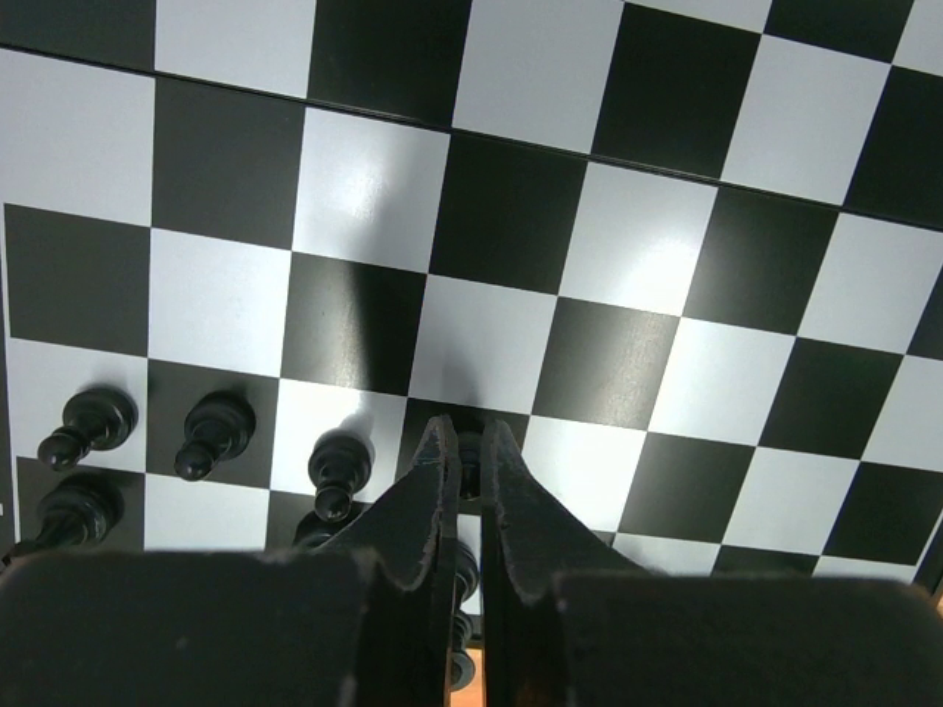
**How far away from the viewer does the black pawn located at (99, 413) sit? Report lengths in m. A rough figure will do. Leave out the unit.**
0.15

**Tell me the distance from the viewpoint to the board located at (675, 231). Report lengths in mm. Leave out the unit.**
151

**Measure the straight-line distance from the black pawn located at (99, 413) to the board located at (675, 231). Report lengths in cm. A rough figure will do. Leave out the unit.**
14

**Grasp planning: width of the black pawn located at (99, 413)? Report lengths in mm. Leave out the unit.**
14

